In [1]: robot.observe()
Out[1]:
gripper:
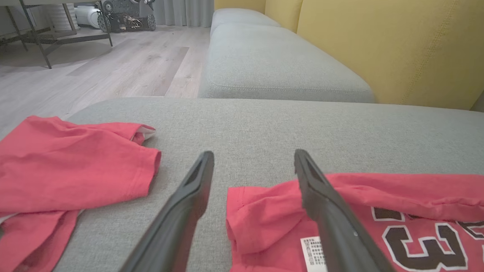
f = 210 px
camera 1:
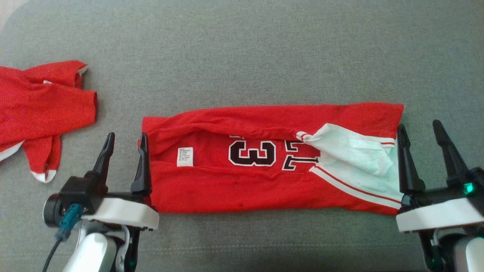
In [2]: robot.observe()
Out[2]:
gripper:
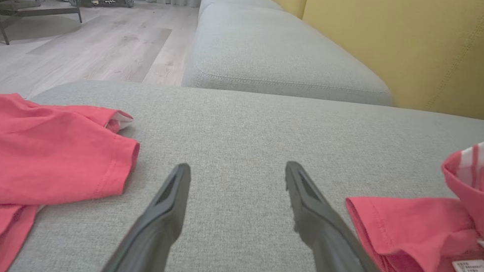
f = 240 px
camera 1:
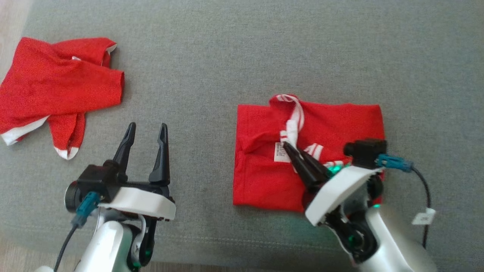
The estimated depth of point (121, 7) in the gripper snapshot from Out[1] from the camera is 266.0 cm.
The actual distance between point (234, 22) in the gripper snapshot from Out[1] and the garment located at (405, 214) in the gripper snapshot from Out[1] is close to 154.4 cm.
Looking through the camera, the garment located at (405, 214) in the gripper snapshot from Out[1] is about 19.3 cm away.
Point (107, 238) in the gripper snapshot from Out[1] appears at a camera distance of 18.2 cm.
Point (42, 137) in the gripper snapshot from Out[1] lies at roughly 23.0 cm from the camera.
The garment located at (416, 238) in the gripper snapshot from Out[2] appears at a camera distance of 17.8 cm.
